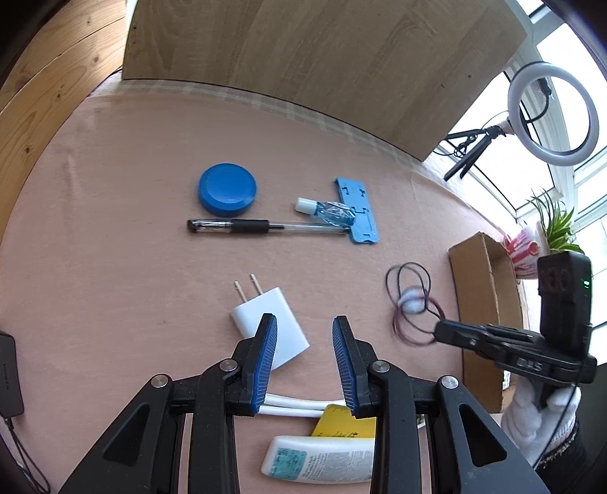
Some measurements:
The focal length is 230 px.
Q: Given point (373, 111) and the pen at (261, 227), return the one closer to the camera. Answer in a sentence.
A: Out of point (373, 111) and the pen at (261, 227), closest to the camera is the pen at (261, 227).
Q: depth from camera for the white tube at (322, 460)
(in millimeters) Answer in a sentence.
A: The z-distance from the camera to the white tube at (322, 460) is 120 millimeters.
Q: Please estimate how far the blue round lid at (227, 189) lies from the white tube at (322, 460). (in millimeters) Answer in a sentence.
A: Taking depth into account, the blue round lid at (227, 189) and the white tube at (322, 460) are 222 millimeters apart.
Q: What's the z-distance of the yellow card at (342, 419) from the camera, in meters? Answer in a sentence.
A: The distance from the camera to the yellow card at (342, 419) is 0.145 meters.
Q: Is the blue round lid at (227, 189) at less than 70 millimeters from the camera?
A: no
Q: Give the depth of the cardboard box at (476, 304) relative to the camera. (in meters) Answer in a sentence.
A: The distance from the camera to the cardboard box at (476, 304) is 0.249 meters.
